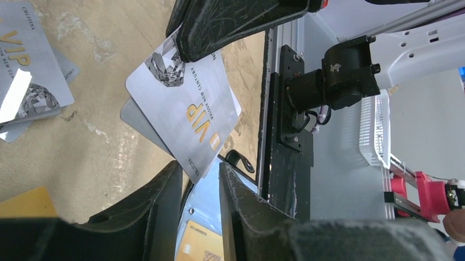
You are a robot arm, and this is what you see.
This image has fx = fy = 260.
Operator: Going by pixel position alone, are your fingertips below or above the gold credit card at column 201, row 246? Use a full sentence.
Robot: In the image, the fingertips are above the gold credit card at column 201, row 246.
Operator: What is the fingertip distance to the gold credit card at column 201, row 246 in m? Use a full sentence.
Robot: The Euclidean distance from the gripper fingertips to the gold credit card at column 201, row 246 is 0.169 m.
